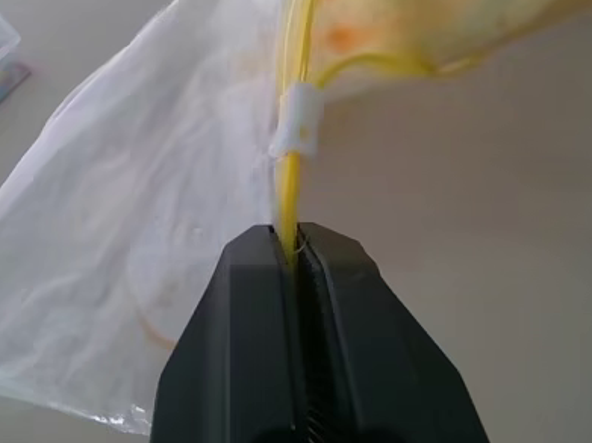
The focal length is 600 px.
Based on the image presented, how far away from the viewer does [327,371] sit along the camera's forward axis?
68 mm

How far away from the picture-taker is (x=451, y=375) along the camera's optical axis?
2.68 inches

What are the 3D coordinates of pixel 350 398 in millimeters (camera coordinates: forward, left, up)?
(63, -5, -18)

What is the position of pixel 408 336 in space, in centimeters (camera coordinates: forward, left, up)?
(7.1, -1.3, -1.3)

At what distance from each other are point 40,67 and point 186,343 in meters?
0.382

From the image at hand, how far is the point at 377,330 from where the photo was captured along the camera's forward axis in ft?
0.231

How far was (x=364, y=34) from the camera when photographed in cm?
12.2

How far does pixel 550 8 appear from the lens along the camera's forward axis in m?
0.115

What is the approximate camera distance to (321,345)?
0.234 feet

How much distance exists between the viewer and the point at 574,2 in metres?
0.115

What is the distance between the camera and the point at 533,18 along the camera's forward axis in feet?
0.382

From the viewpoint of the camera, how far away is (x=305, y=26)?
0.107m

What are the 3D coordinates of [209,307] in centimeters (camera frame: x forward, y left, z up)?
(7.4, 1.1, -1.1)
